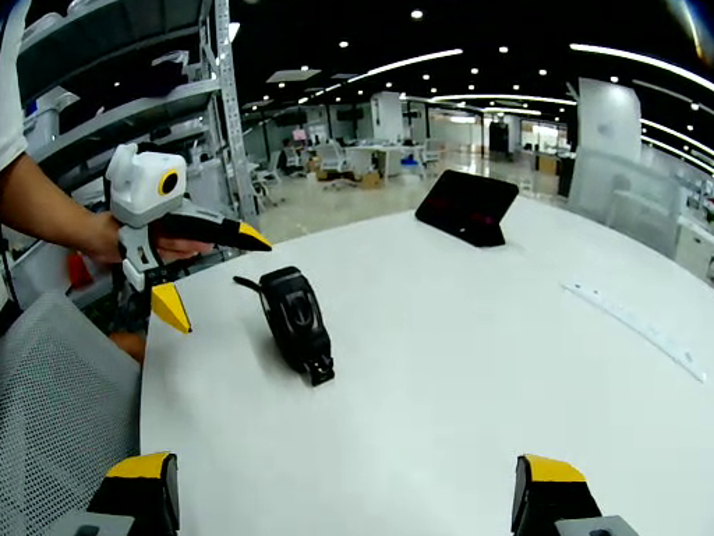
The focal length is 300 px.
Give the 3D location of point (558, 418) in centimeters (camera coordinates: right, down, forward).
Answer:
(17.6, 12.0, 18.5)

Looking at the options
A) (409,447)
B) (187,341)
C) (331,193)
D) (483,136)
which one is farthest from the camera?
(483,136)

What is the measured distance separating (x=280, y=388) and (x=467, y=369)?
6.95 inches

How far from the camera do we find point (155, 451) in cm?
18.0

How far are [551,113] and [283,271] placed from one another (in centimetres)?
682.2

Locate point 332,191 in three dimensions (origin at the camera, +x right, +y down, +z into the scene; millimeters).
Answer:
(-347, -1118, 4216)

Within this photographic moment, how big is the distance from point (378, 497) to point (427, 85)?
6.69m

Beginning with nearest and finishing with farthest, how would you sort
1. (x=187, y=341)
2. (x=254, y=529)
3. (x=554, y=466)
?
(x=554, y=466)
(x=254, y=529)
(x=187, y=341)

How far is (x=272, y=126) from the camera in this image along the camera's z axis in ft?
17.38

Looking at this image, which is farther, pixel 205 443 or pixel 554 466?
pixel 205 443

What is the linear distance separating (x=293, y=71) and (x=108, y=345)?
18.120 feet

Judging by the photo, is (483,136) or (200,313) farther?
(483,136)

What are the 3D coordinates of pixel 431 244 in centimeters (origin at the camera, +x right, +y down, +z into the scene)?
(13.3, -4.3, 51.8)

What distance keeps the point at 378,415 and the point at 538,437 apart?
13.7 cm

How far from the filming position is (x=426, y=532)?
12.5cm

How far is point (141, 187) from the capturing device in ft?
0.71

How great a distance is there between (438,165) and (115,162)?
17.381 ft

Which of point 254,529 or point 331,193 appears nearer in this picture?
point 254,529

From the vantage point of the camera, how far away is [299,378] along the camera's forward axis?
10.28 inches

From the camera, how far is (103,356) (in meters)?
0.24

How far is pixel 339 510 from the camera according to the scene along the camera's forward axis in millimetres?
144

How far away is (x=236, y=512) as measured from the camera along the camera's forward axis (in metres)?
0.14

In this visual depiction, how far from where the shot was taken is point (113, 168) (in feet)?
0.67
